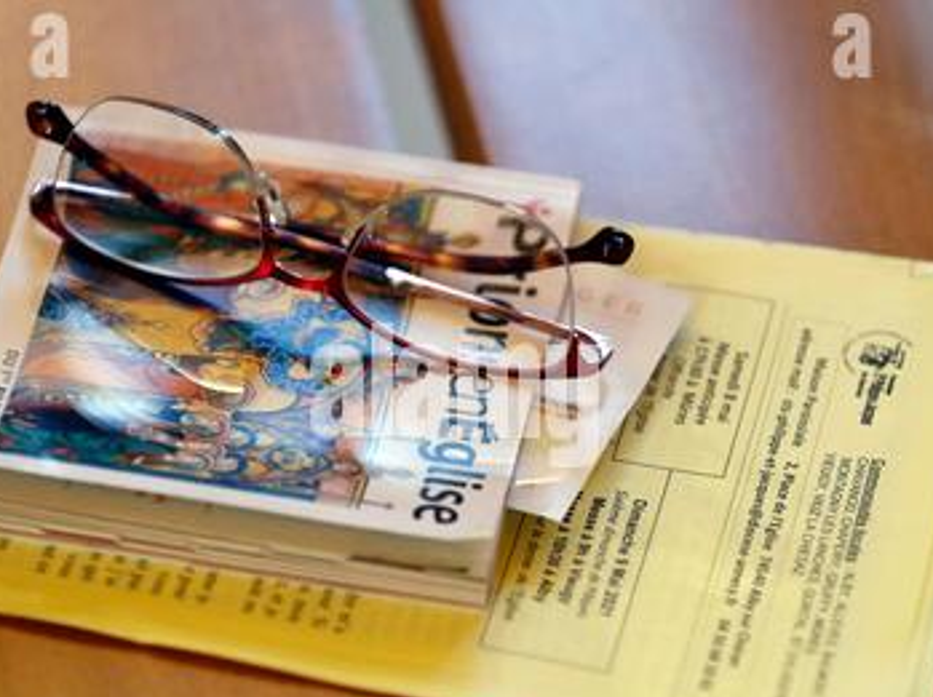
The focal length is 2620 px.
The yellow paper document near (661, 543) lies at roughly fifty-nine centimetres from the camera.
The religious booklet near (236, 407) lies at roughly sixty centimetres from the camera.
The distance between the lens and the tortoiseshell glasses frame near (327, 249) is sixty-three centimetres.
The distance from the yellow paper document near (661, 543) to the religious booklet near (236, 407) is ten centimetres.
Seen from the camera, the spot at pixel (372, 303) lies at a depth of sixty-three centimetres.
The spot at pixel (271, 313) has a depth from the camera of sixty-three centimetres.
